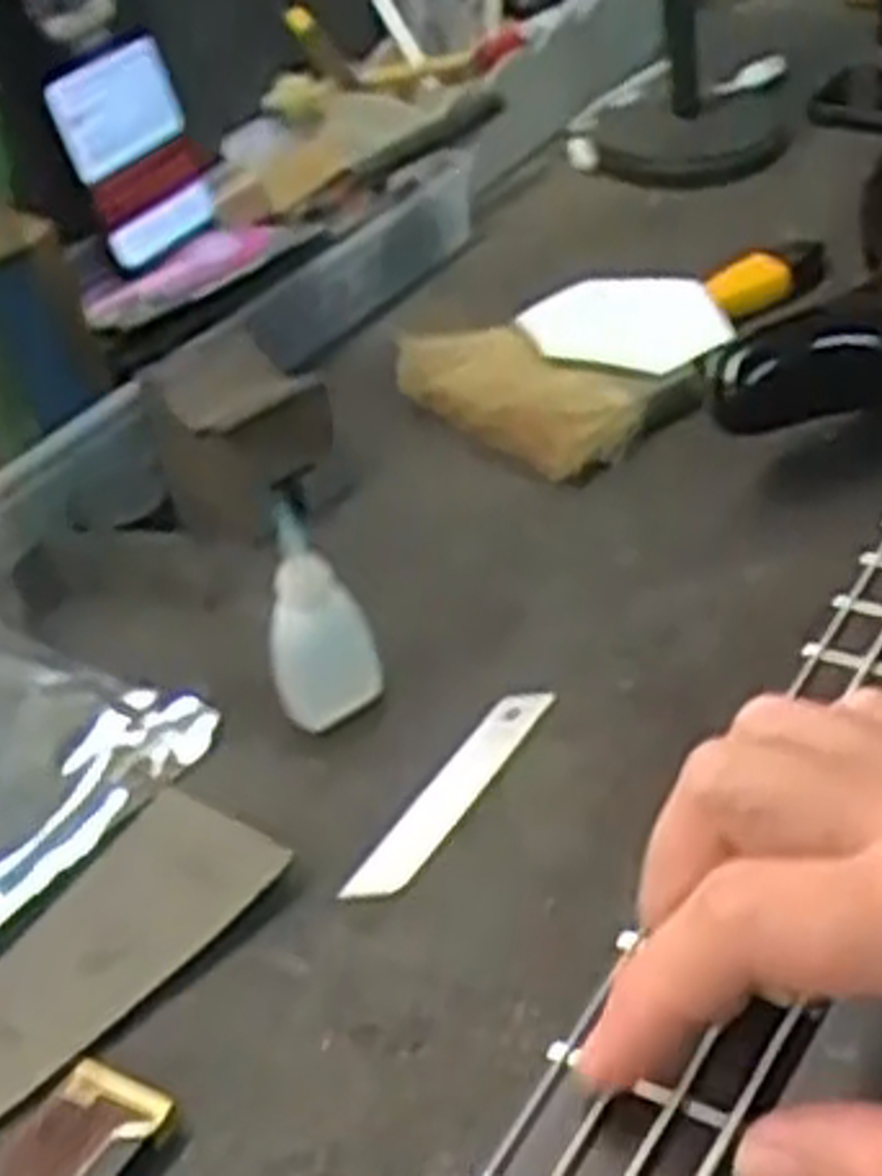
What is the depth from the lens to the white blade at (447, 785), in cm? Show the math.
Edges: (534, 692), (364, 899)
Real span across the view ≈ 9.0 cm
Span in the image = √((534 - 364)² + (899 - 692)²) = 268 px
Focal length ≈ 1600 px
Distance from the camera = focal length · real span / span in the image = 1600 · 9.0 / 268 = 53.7 cm
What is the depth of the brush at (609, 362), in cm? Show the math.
Edges: (399, 391), (825, 256)
Real span across the view ≈ 20.9 cm
Span in the image = √((825 - 399)² + (391 - 256)²) = 447 px
Distance from the camera = focal length · real span / span in the image = 1600 · 20.9 / 447 = 74.8 cm
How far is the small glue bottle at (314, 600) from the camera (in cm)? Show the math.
Edges: (277, 487), (341, 723)
Real span across the view ≈ 8.4 cm
Span in the image = √((341 - 277)² + (723 - 487)²) = 245 px
Distance from the camera = focal length · real span / span in the image = 1600 · 8.4 / 245 = 54.9 cm
